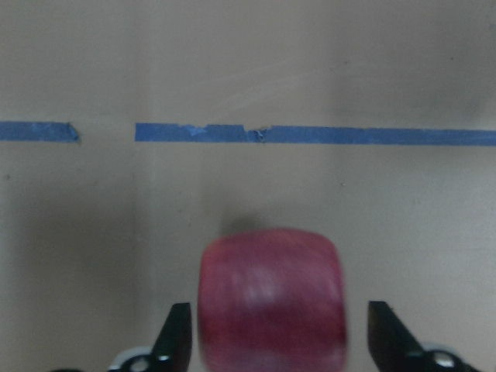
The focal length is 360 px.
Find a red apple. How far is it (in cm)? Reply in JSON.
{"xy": [271, 302], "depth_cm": 14.6}
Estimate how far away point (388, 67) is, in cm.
21.0
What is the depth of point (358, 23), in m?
0.205
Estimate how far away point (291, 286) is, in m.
0.147
